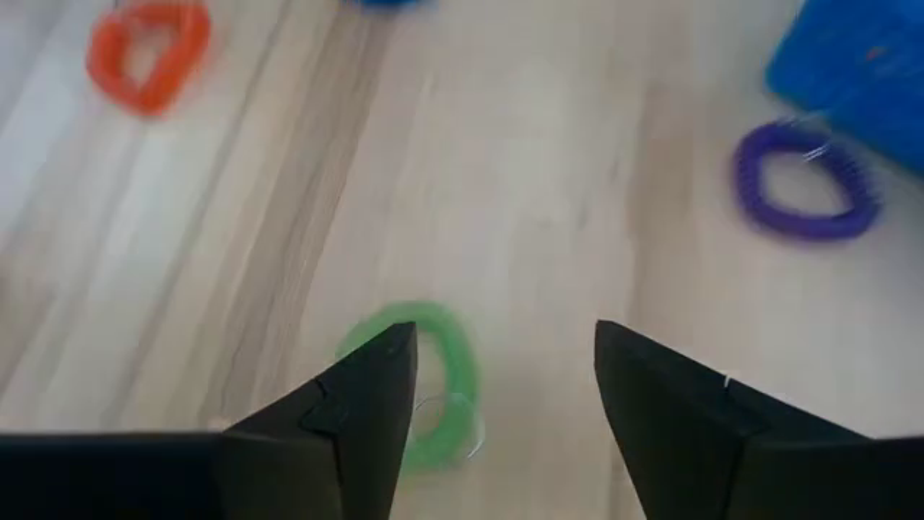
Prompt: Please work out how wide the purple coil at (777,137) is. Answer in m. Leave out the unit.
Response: 0.055

